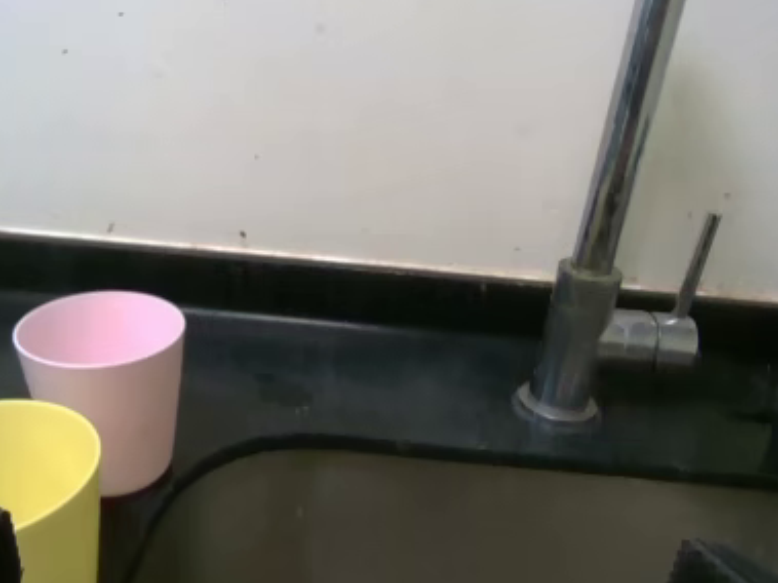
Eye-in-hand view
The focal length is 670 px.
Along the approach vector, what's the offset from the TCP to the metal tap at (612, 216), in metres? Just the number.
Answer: 0.289
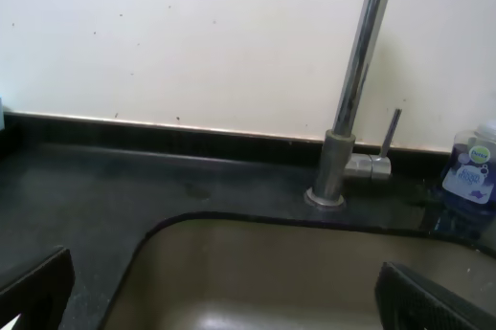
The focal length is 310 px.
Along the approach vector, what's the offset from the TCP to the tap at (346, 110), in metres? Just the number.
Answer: 0.290
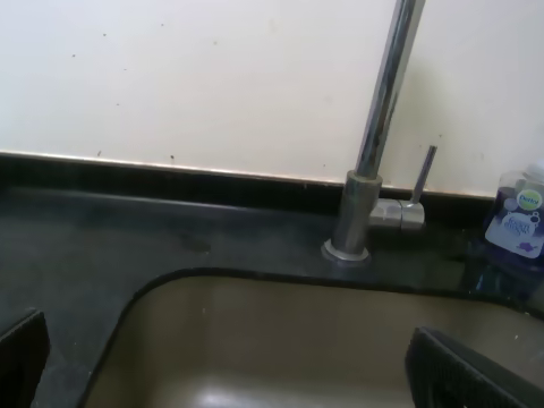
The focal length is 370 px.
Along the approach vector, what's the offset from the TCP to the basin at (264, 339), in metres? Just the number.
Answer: 0.224
